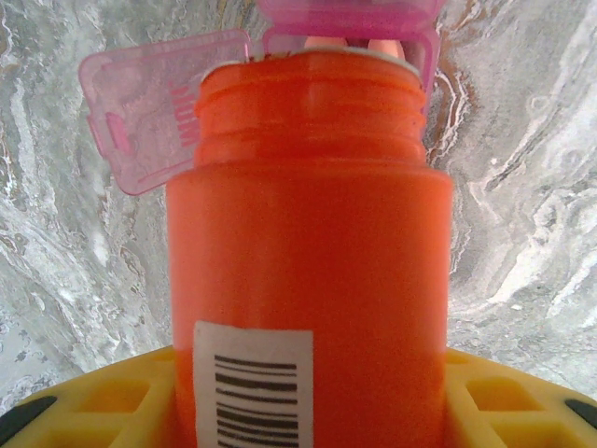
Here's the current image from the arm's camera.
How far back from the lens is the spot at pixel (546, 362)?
128 millimetres or so.

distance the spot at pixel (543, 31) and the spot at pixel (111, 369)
Roughly 115 millimetres.

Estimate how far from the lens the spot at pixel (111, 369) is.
Roughly 72 millimetres.

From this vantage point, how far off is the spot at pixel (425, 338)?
It's roughly 61 millimetres from the lens.

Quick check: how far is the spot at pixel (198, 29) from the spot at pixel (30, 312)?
Around 397 millimetres, point to point.

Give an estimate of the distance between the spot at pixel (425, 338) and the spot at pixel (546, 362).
Roughly 98 millimetres.

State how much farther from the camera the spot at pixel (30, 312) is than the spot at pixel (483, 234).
About 267 millimetres further away.

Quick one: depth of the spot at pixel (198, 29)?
Approximately 114 millimetres.

